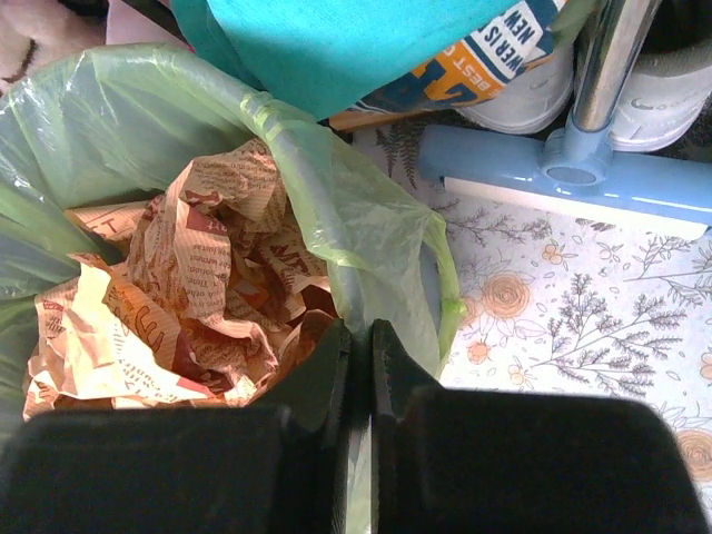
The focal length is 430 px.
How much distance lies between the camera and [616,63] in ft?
0.56

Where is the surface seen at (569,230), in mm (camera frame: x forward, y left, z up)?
(359, -177, 35)

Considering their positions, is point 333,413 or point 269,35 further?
point 269,35

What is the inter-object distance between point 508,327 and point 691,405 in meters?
0.14

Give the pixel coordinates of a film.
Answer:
(384, 239)

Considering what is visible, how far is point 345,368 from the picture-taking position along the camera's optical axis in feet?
0.33

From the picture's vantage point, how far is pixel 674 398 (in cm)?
33.1

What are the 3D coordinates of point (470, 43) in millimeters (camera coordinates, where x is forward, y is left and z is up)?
(162, -43, 87)

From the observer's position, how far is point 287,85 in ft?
0.59

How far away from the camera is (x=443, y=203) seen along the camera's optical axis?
0.40 meters

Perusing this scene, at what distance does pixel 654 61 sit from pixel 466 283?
221 mm

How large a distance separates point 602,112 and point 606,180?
9.7 cm

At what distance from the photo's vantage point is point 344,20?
0.507ft

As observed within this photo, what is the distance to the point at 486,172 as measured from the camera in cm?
32.4

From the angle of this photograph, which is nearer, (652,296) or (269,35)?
(269,35)

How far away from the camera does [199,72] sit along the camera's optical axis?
146 millimetres

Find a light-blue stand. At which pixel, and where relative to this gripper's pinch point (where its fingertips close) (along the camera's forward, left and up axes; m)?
(579,178), offset (0.136, -0.147, 0.081)

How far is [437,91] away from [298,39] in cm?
6.1

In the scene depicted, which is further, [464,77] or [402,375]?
[464,77]
